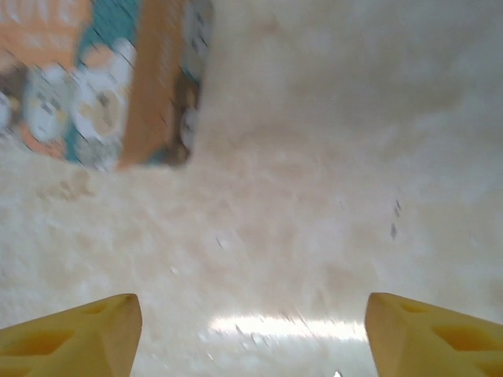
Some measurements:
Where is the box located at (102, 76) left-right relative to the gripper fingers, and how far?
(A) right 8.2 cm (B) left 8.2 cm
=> B
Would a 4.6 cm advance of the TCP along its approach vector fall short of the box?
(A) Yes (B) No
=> A
